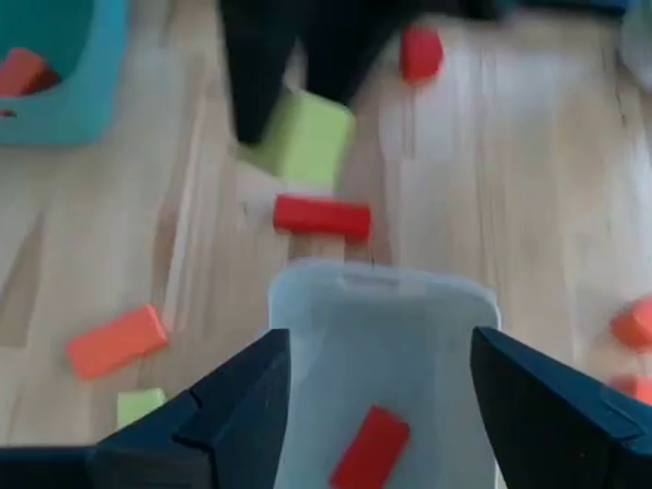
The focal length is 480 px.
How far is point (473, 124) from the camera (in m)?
0.417
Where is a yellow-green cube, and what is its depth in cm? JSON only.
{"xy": [297, 153], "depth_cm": 17.1}
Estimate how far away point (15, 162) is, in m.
0.379
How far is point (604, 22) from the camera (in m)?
0.462
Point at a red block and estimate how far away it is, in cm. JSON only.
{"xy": [372, 454], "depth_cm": 31.6}
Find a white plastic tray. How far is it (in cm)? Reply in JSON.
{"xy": [379, 320], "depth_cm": 35.3}
